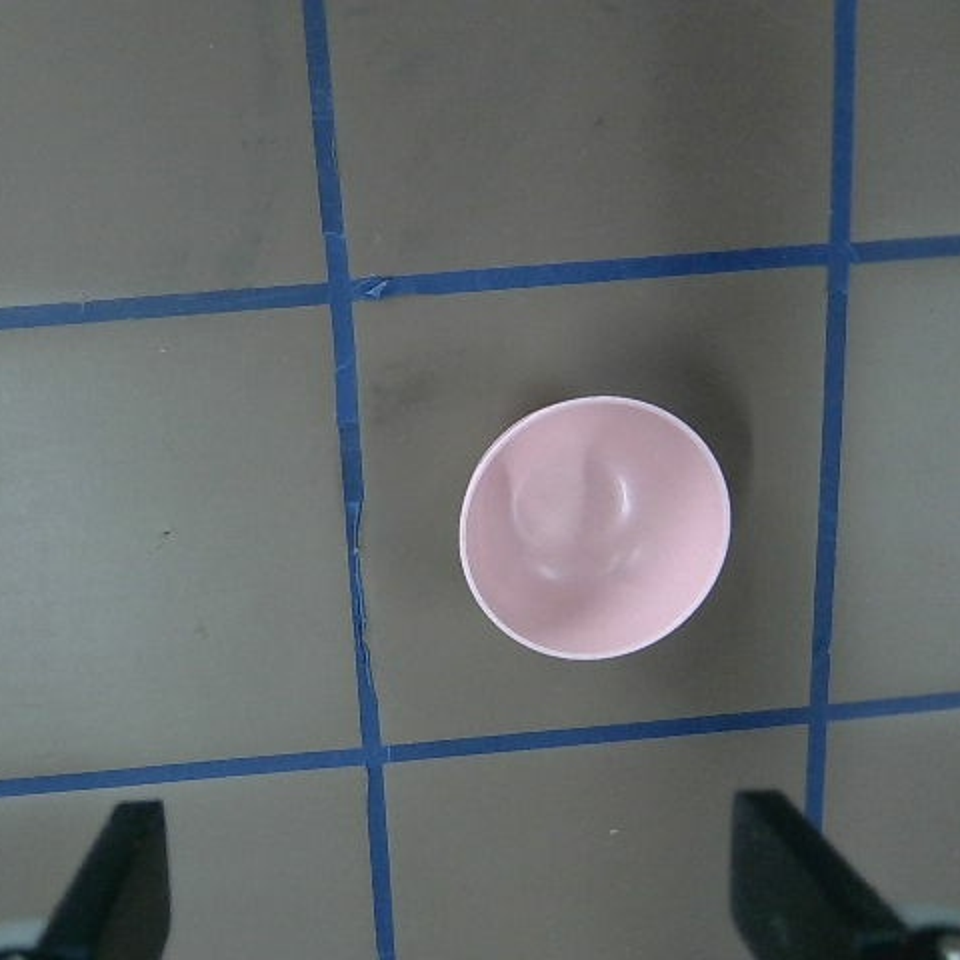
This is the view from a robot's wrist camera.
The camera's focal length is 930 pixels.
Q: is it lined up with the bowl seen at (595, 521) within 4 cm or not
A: no
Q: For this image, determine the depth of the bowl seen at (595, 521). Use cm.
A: Close to 46 cm.
